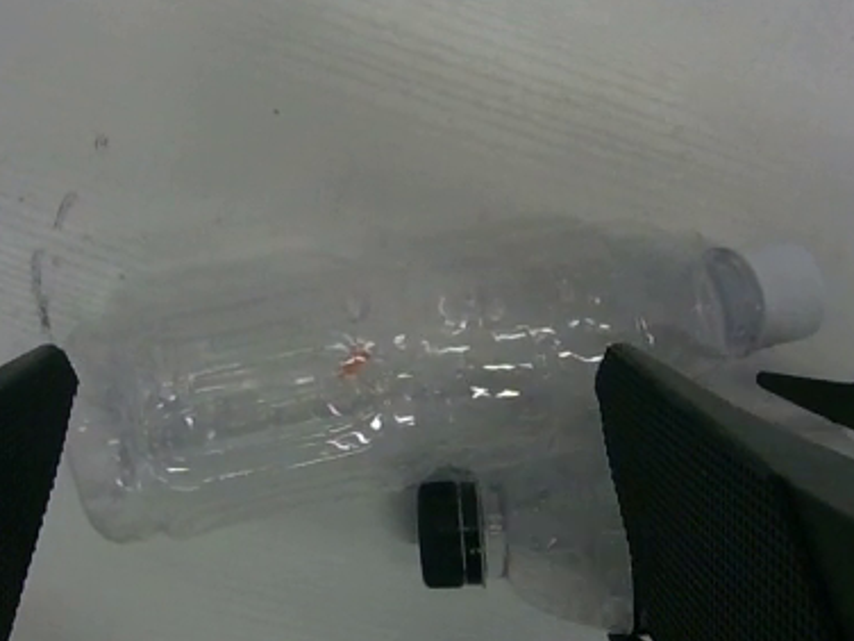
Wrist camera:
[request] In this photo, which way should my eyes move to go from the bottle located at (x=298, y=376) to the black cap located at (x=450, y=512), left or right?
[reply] Right
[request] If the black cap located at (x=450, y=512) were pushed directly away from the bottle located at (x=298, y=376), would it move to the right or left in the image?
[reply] Right
